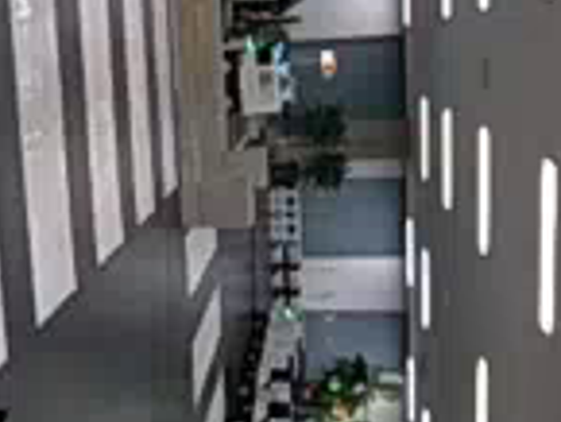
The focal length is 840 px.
Operator: Is the point at (44, 156) less than 500 cm away from where the picture was taken? Answer yes or no.
Robot: yes
Operator: what depth is the point at (32, 67) at
Use centimeters.
Robot: Estimated at 315 cm.
Operator: Tell me how far it is between the point at (21, 234) and the point at (512, 296). Use centimeters.
Robot: About 558 cm, straight-line.
Operator: Does the gap between the lens and the point at (21, 234) exceed 130 cm? Answer yes or no.
Robot: yes
Operator: how far the point at (392, 207) from the point at (32, 67)
Use centimeters.
Robot: Around 1158 cm, point to point.
Operator: In three-dimensional space, how far apart are the point at (427, 129) and the point at (44, 156)? Use centimeters.
Robot: They're about 962 cm apart.
Operator: Of the point at (512, 296) and the point at (392, 207), which one is farther from the camera?
Robot: My answer is the point at (392, 207).
